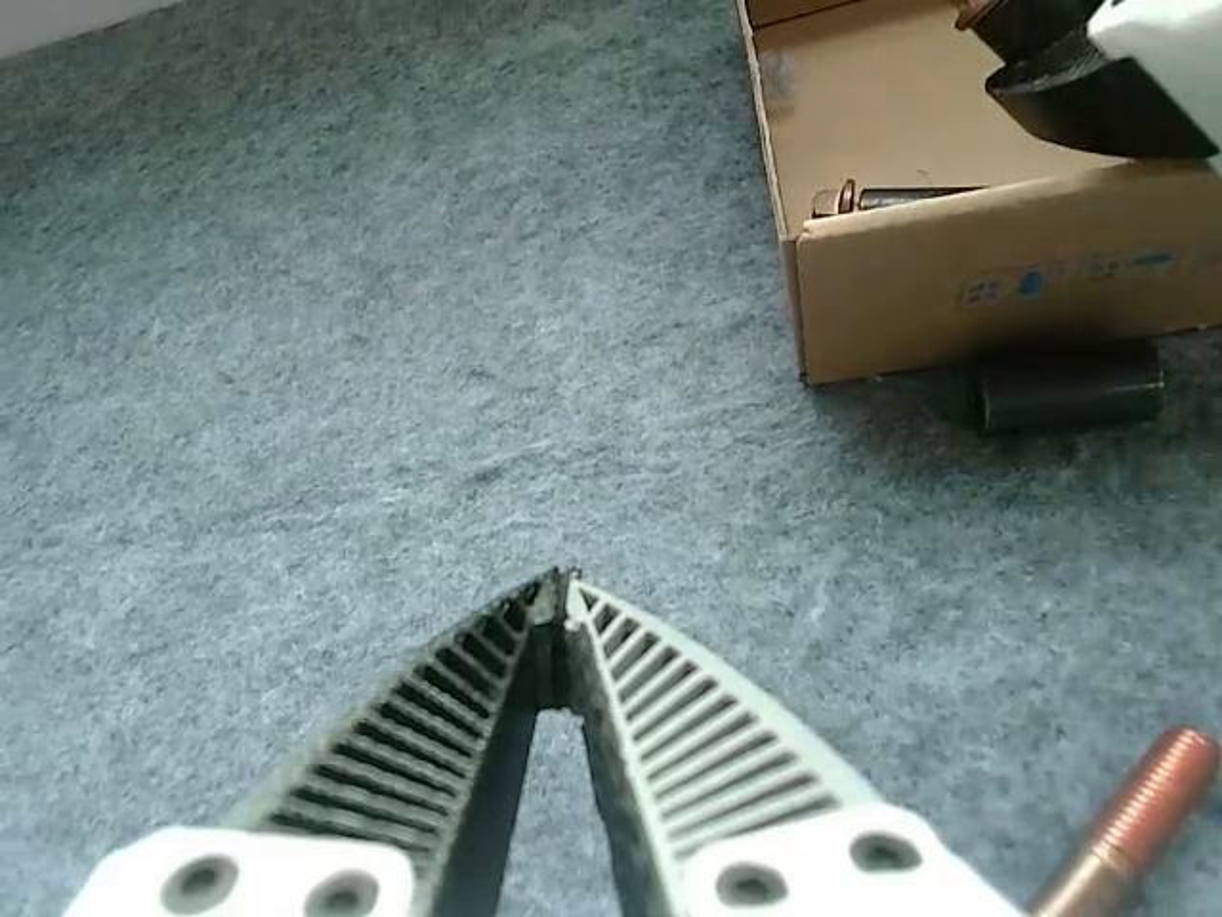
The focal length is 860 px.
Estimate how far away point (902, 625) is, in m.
0.175
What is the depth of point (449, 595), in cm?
20.6
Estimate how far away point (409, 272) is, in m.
0.270
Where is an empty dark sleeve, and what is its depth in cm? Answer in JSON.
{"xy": [1070, 392], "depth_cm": 17.6}
